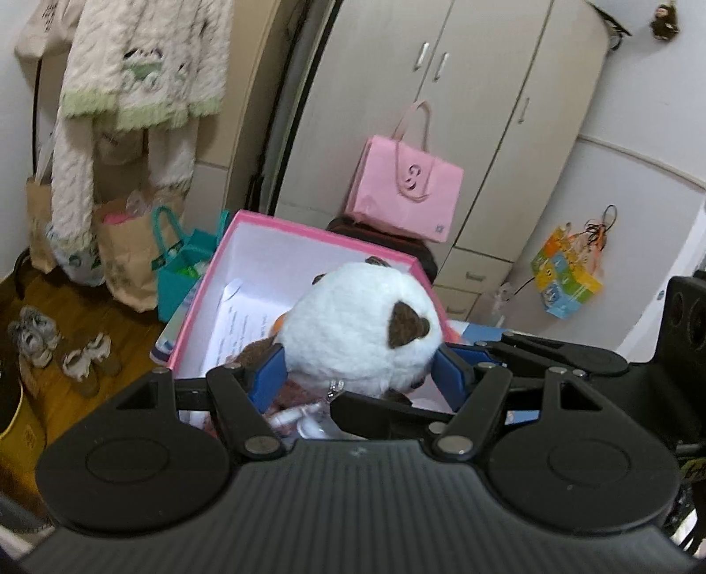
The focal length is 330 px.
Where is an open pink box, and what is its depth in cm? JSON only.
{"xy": [247, 265], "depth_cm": 35.1}
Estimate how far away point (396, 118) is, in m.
0.94
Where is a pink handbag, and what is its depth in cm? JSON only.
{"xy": [405, 190], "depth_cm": 96.0}
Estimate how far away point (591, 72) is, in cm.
87.9
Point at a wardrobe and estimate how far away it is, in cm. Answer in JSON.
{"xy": [486, 110], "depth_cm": 95.6}
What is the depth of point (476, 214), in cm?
117.7
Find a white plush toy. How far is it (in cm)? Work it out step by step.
Location: (362, 326)
Opposite edges: (283, 319), (443, 338)
Size in pixels = √((443 − 283)² + (338 − 319)²) = 161 px
Physical size ≈ 7.4 cm
Distance from the camera = focal length × physical size ÷ size in pixels = 330 × 7.4 ÷ 161 = 15.2 cm
